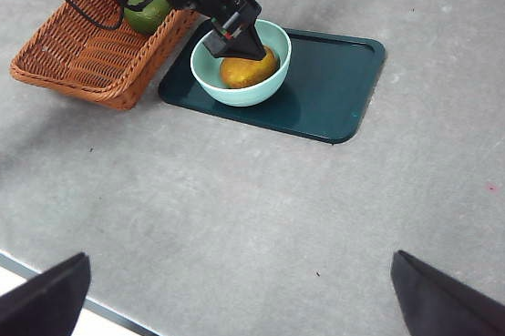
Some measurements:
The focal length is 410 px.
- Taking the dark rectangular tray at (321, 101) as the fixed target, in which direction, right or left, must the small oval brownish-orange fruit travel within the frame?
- right
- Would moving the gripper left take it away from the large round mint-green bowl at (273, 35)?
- yep
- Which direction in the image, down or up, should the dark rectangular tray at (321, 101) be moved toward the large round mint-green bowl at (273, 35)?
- up
